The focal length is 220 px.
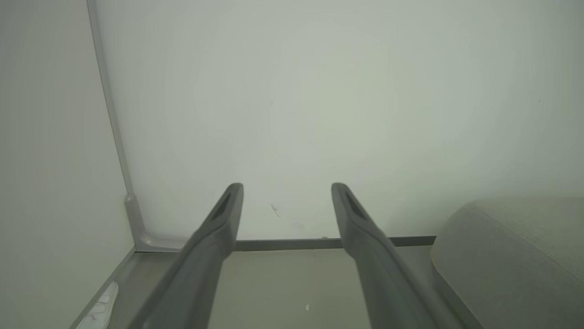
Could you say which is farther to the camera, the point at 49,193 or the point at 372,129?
the point at 372,129

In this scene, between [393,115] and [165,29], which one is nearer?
[165,29]

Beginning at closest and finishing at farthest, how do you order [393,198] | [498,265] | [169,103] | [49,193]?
[49,193]
[498,265]
[169,103]
[393,198]

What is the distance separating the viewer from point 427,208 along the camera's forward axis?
798mm

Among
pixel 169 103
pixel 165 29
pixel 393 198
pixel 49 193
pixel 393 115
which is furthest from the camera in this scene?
pixel 393 198

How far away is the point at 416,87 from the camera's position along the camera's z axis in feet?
2.046

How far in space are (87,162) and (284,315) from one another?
60.2 cm

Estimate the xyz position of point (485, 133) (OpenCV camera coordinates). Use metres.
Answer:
(0.624, -0.079, 0.697)

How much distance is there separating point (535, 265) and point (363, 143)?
44.9cm

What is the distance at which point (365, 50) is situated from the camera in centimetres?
57.8

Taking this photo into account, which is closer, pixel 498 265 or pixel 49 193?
pixel 49 193

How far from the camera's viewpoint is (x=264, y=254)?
2.508 feet

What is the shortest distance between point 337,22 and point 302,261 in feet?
2.360

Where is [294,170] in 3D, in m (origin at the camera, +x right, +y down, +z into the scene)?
(0.007, 0.038, 0.688)

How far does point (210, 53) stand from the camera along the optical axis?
55.1cm

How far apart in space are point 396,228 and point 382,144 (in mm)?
350

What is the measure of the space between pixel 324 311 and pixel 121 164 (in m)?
0.681

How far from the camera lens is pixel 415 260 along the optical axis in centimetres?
76.9

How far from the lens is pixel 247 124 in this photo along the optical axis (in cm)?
62.3

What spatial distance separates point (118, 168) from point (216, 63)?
1.256ft

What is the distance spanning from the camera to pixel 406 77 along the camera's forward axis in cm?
61.1

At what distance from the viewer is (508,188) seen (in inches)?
31.40

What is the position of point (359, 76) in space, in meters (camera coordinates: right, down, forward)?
(0.184, -0.220, 0.601)
